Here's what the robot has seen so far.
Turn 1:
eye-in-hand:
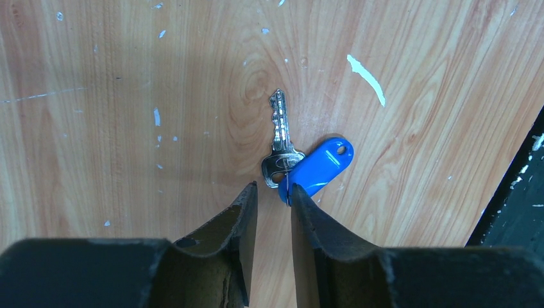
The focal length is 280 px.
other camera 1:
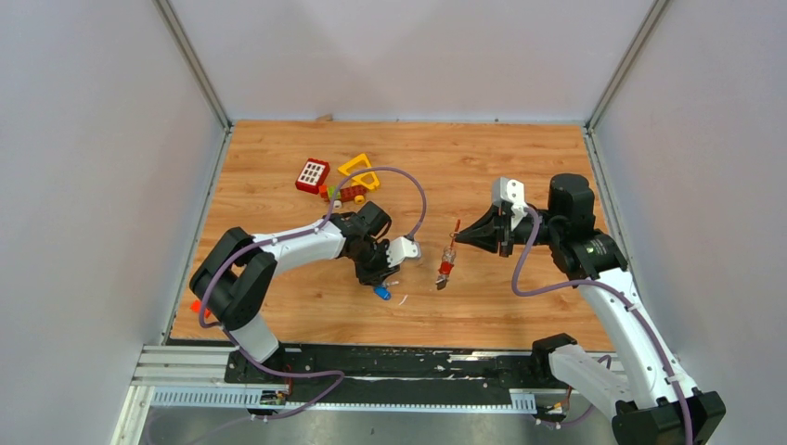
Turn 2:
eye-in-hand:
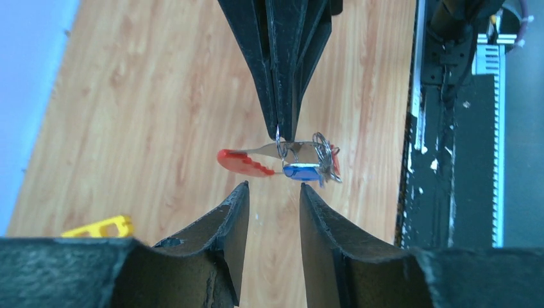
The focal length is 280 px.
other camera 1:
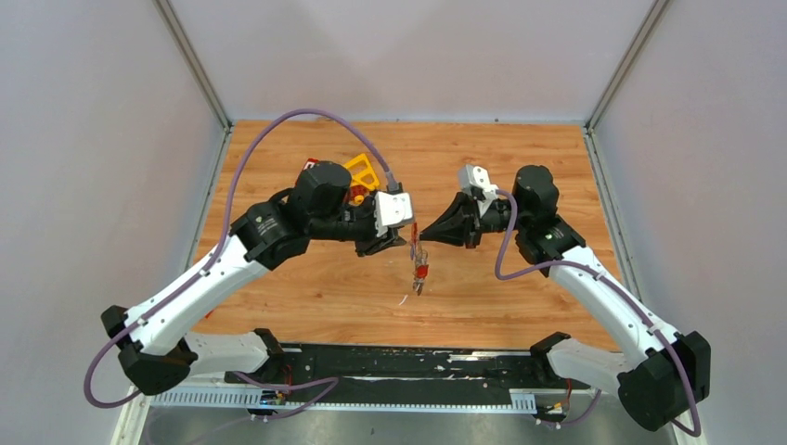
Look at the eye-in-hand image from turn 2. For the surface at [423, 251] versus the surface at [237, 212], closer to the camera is the surface at [423, 251].
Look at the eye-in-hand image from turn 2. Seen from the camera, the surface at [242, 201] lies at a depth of 113 mm.
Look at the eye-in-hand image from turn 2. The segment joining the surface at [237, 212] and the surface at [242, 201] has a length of 10 mm.
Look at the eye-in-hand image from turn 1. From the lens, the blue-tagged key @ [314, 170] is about 149 mm away.
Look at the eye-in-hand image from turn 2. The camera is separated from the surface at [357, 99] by 459 mm.
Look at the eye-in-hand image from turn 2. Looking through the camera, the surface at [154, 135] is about 518 mm away.
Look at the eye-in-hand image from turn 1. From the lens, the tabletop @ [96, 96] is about 127 mm away.
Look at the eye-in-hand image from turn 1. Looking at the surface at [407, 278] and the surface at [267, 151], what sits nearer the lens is the surface at [407, 278].
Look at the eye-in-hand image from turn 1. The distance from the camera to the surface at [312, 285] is 61 mm.
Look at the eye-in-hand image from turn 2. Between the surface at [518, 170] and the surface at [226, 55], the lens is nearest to the surface at [518, 170].
